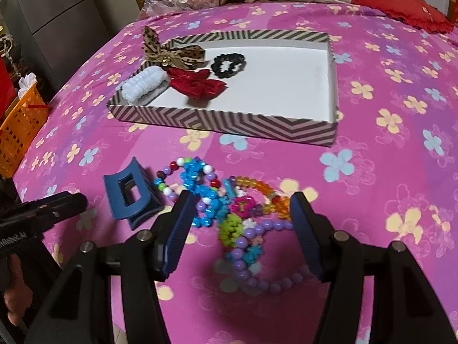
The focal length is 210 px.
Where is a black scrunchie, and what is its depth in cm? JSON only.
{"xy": [237, 60], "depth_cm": 30.3}
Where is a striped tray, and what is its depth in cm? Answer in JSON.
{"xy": [308, 131], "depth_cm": 19.4}
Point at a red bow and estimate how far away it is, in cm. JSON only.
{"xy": [192, 84], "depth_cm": 27.7}
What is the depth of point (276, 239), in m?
0.155
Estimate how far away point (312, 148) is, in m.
0.206
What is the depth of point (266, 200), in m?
0.180
